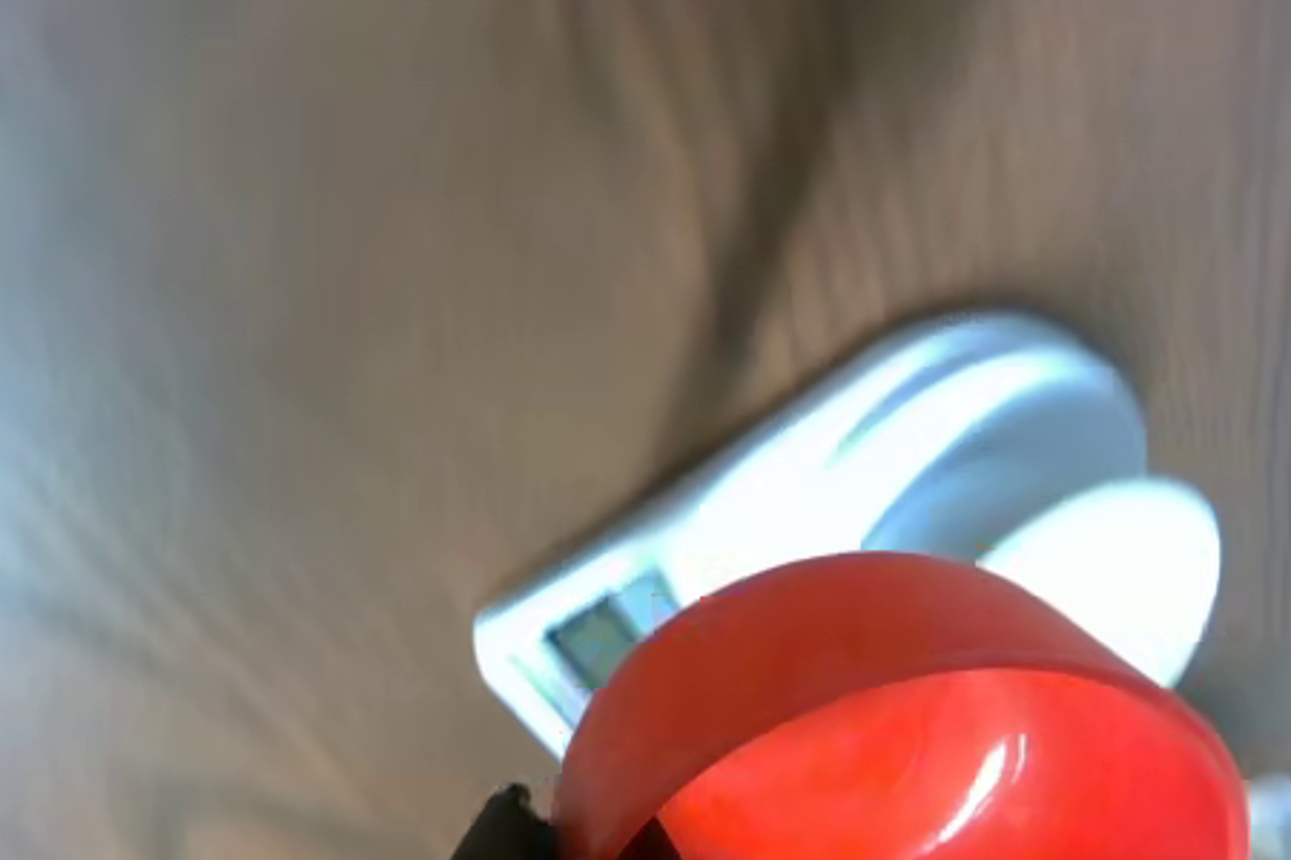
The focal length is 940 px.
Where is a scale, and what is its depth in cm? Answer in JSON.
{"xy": [959, 448], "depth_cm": 27.5}
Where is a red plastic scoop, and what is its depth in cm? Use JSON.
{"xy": [948, 801], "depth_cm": 10.0}
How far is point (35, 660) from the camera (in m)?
0.25
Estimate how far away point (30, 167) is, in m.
0.19
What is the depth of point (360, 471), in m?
0.26
